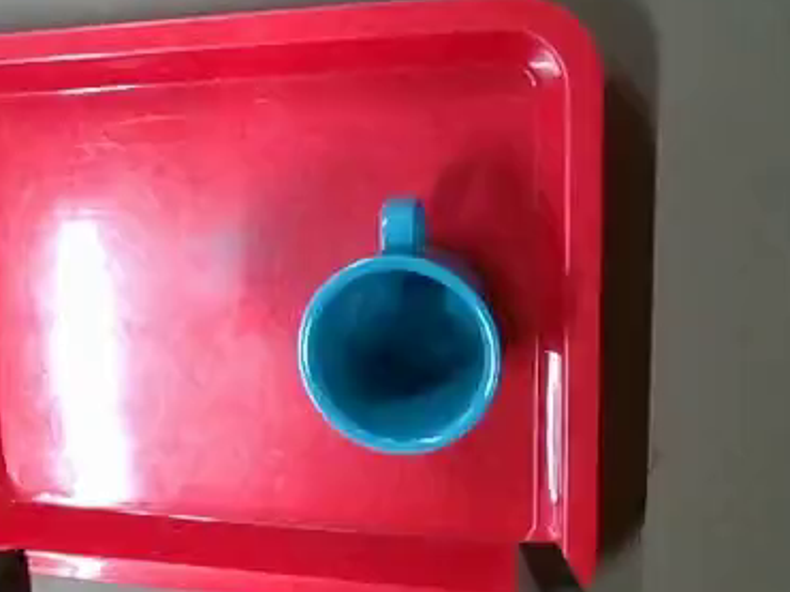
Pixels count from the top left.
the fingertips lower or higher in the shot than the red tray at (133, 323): lower
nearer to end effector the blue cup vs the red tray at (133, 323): the blue cup
